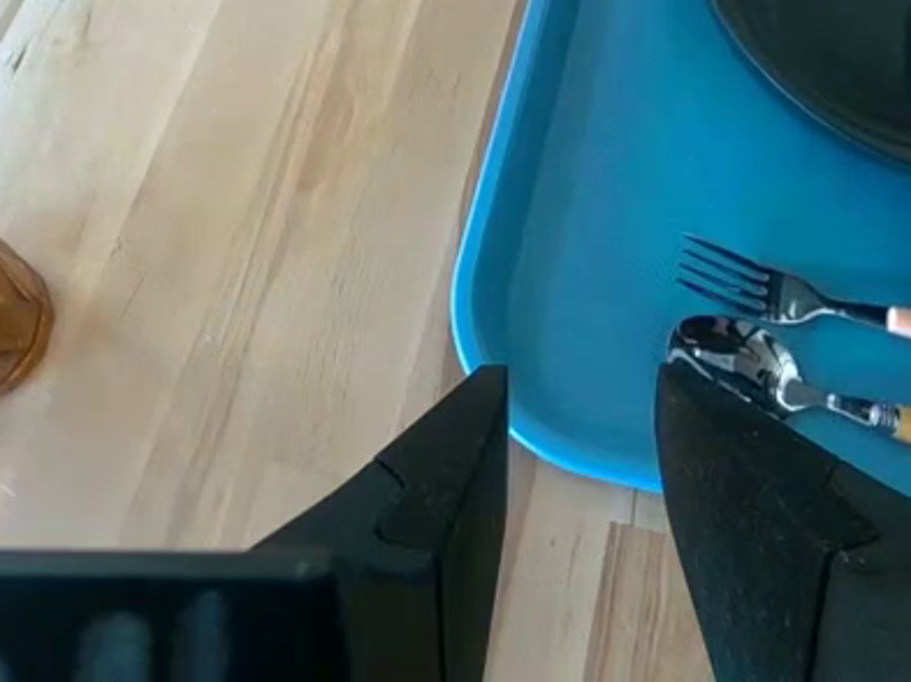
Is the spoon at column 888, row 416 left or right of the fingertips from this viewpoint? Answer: right
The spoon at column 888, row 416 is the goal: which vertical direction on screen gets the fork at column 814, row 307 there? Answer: down
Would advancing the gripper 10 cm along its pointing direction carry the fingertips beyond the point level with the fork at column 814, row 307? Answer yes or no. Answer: No.
